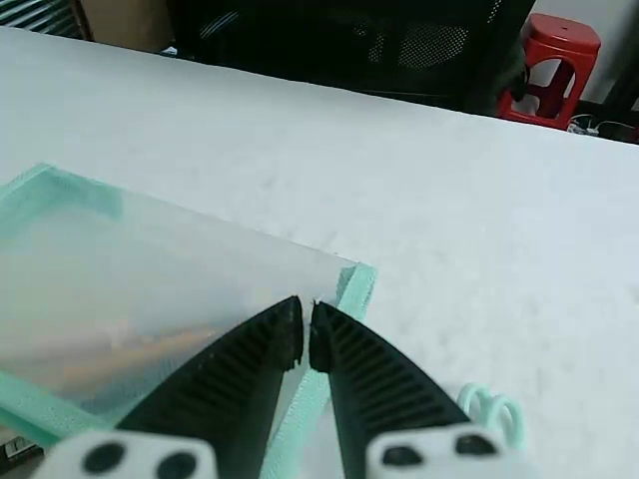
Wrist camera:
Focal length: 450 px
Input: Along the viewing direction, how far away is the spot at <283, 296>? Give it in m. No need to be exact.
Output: Its depth is about 0.25 m.
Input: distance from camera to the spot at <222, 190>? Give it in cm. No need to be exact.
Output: 31 cm from the camera.
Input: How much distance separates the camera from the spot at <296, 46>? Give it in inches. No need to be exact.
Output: Close to 22 in.
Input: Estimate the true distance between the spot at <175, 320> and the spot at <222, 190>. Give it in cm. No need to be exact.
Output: Approximately 11 cm.
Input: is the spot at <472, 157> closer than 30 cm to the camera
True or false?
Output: False
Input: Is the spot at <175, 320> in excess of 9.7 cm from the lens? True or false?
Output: True
